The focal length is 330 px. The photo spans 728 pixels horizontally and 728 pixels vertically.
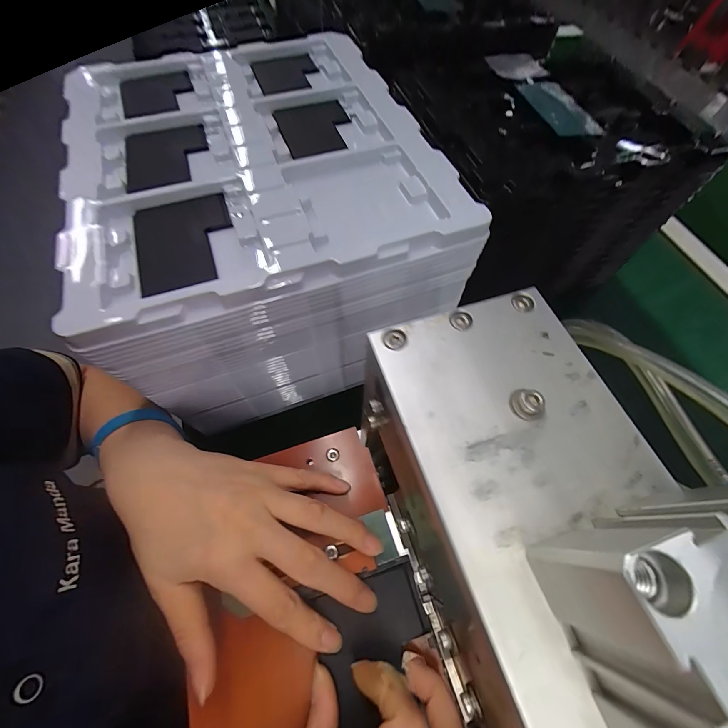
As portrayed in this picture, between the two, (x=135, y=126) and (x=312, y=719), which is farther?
(x=135, y=126)

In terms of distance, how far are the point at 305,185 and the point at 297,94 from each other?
118 millimetres

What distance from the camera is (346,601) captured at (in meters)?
0.18

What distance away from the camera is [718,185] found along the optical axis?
0.57 meters

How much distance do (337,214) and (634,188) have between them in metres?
0.28

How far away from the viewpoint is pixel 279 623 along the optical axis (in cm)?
17.6

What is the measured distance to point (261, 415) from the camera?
35.8cm

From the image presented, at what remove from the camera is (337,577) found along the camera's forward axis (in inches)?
7.35

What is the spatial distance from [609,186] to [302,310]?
29.7 cm

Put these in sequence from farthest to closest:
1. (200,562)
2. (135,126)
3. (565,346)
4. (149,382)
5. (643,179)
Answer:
(643,179) > (135,126) > (149,382) > (200,562) > (565,346)

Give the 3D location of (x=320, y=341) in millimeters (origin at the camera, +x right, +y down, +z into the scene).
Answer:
(-37, -19, 274)

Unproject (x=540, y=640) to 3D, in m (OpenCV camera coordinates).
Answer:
(0.049, 0.077, 0.091)

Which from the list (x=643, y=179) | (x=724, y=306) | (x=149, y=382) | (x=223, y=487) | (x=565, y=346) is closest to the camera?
(x=565, y=346)

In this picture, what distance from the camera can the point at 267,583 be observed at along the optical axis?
180mm

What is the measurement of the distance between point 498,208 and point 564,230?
0.329ft

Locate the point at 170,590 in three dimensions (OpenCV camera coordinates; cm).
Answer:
(-10.6, 12.5, 18.1)

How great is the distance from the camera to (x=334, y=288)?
220 millimetres

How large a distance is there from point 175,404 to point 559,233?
0.40 meters

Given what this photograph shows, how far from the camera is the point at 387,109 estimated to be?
0.31 metres

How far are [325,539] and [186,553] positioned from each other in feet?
0.25

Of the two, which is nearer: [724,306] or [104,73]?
[104,73]

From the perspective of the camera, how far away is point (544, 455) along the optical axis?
11.2 centimetres

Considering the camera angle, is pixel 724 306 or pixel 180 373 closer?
pixel 180 373
